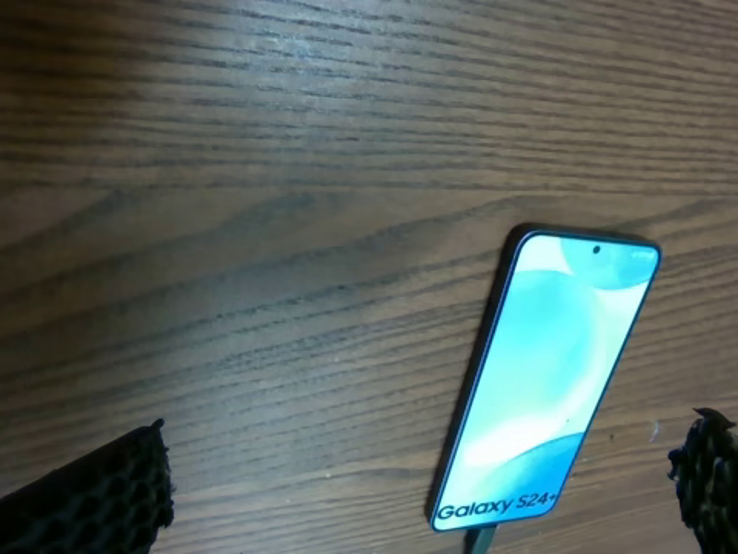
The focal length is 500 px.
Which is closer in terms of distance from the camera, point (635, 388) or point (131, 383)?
point (131, 383)

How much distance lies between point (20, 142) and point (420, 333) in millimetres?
138

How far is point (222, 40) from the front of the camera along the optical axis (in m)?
0.137

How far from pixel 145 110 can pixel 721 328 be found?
0.285 meters

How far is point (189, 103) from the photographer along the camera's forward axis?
0.141 m

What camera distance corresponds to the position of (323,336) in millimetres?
184

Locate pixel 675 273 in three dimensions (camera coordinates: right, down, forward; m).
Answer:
(0.146, -0.002, 0.225)

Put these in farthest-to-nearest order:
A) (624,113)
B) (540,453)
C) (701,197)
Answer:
(540,453) → (701,197) → (624,113)

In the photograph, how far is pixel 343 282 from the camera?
0.177m

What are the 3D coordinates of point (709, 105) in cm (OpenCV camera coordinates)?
(13.8, -7.0, 19.0)

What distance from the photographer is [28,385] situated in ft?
0.530

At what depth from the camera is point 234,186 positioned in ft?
0.504

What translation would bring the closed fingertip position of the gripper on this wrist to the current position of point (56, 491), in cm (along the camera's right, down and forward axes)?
(-4.8, -0.6, -2.6)

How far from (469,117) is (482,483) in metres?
0.170

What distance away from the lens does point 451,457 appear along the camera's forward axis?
0.736 feet

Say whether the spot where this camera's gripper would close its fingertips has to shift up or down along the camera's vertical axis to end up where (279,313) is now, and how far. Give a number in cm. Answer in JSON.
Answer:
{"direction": "up", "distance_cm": 2.1}

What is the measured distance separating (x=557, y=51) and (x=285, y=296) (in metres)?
0.124

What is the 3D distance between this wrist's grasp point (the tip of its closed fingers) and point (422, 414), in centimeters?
12.4

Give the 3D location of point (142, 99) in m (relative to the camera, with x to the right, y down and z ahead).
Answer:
(-0.060, -0.047, 0.138)

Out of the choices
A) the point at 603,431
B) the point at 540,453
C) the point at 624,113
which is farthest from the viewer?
the point at 603,431

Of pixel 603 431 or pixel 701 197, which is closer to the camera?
pixel 701 197

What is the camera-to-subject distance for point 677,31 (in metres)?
0.172

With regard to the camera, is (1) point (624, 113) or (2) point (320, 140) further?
(1) point (624, 113)

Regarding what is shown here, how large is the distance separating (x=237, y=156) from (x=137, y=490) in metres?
0.096

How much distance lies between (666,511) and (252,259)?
1.077ft

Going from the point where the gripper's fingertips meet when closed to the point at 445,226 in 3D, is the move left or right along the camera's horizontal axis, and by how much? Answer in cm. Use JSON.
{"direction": "right", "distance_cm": 2.1}

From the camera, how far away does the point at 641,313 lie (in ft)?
0.753
